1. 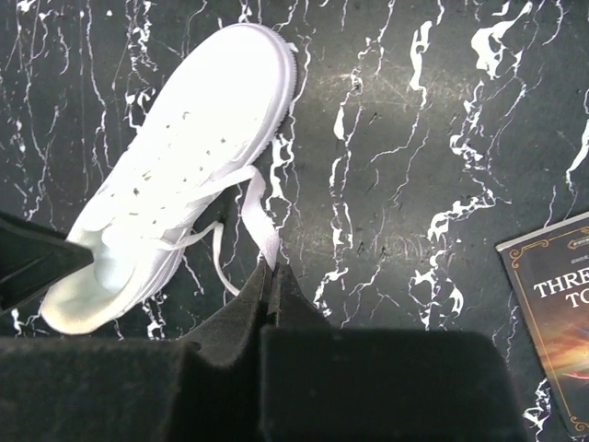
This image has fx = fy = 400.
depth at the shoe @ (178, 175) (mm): 313
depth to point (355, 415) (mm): 29
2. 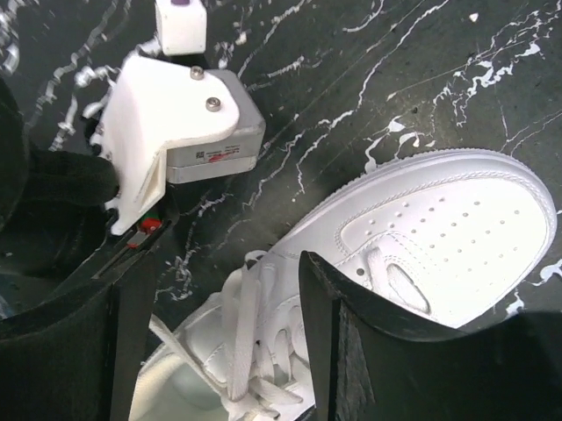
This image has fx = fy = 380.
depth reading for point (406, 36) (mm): 245
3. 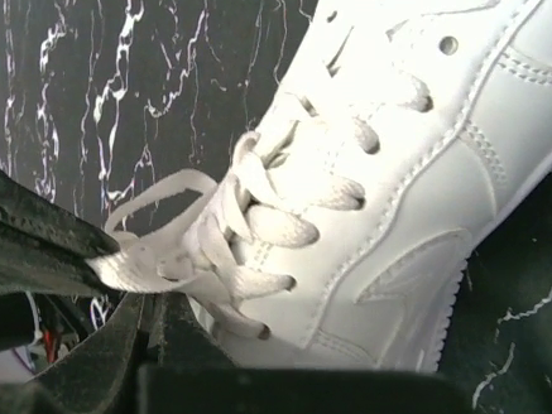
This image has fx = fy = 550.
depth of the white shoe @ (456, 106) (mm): 128
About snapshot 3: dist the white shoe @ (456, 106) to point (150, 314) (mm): 80
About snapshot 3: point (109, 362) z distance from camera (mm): 82
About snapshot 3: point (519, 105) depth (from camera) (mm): 133
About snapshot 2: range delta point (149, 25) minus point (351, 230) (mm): 70
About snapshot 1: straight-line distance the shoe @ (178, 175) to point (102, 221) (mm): 72
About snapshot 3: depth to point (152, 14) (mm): 329
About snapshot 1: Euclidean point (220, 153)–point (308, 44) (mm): 120
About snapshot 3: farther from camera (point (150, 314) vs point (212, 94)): point (212, 94)
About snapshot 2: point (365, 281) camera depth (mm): 202
